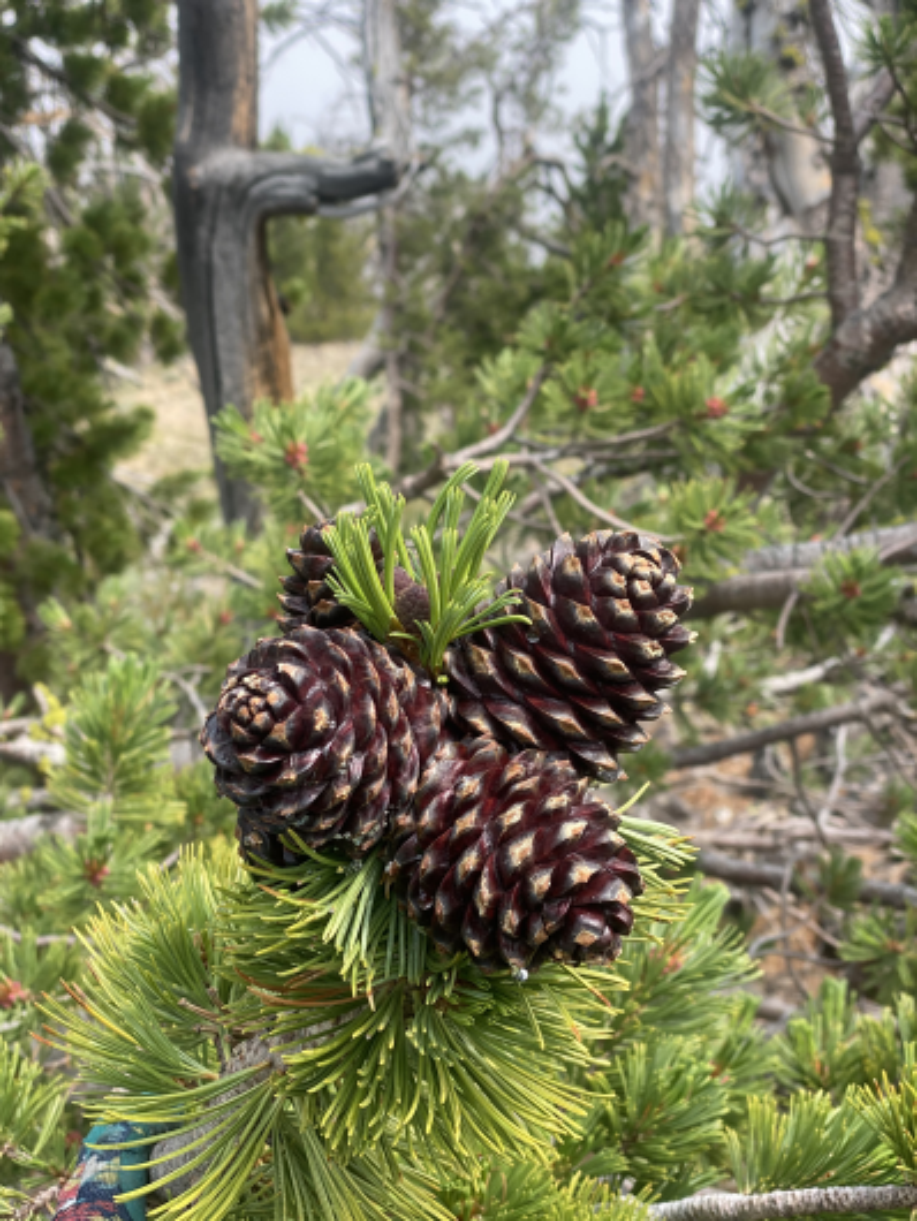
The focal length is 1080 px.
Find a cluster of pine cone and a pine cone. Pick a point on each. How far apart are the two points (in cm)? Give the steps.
Cluster of pine cone: at (464, 745), depth ≈ 28.5 cm
Pine cone: at (512, 860), depth ≈ 25.2 cm
Offset in the image plane ≈ 2.5 cm
Depth offset = 28.5 − 25.2 = 3.3 cm
Distance = √(offset in the image plane² + depth offset²) = √(2.5² + 3.3²) = 4.1 cm
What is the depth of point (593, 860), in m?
0.26
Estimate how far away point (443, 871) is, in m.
0.26
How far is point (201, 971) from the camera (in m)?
0.33
